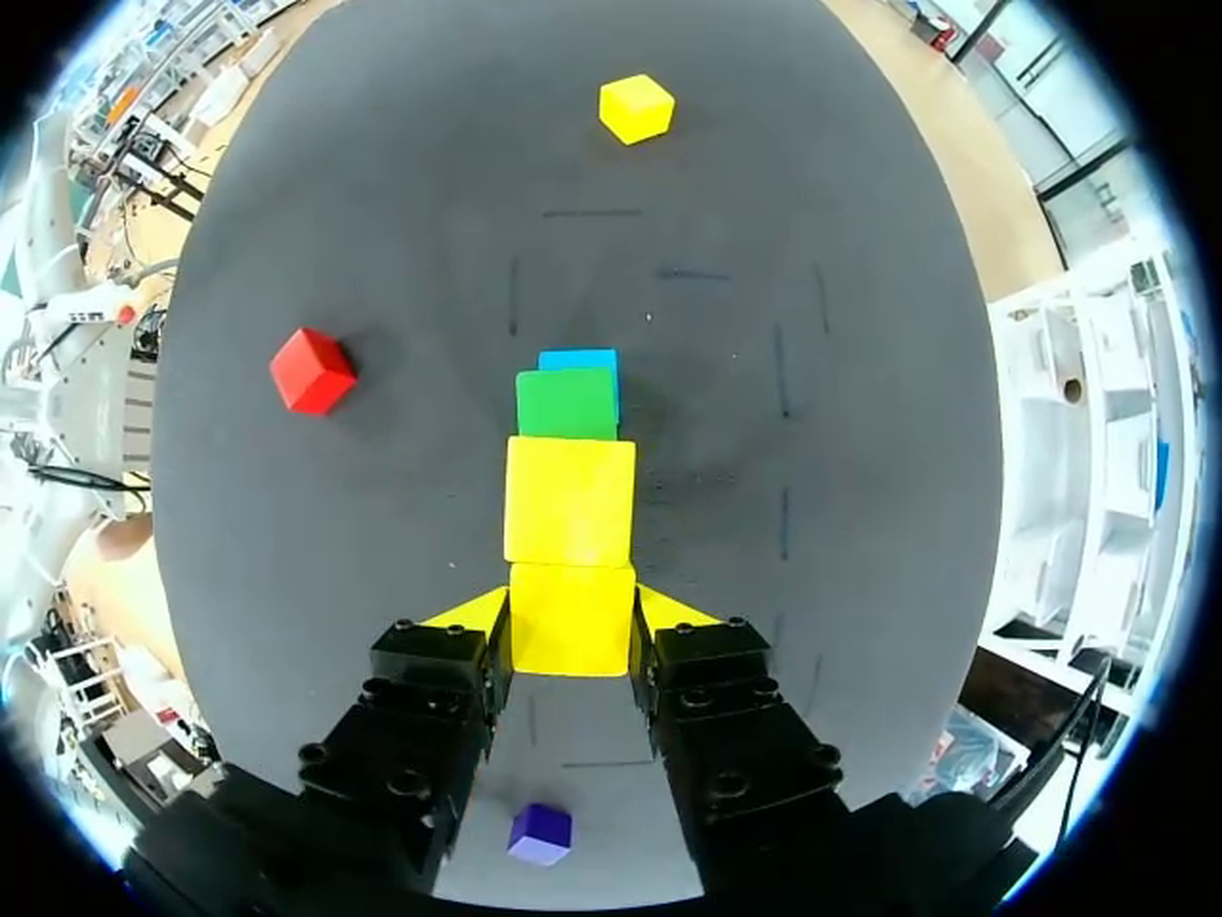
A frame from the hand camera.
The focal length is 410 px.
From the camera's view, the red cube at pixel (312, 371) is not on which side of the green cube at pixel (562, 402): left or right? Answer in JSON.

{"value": "right"}

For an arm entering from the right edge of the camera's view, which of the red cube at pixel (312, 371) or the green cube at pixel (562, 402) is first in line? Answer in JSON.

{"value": "the green cube"}

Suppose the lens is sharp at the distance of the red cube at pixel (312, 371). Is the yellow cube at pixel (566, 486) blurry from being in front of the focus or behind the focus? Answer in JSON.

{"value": "in front of the focus"}

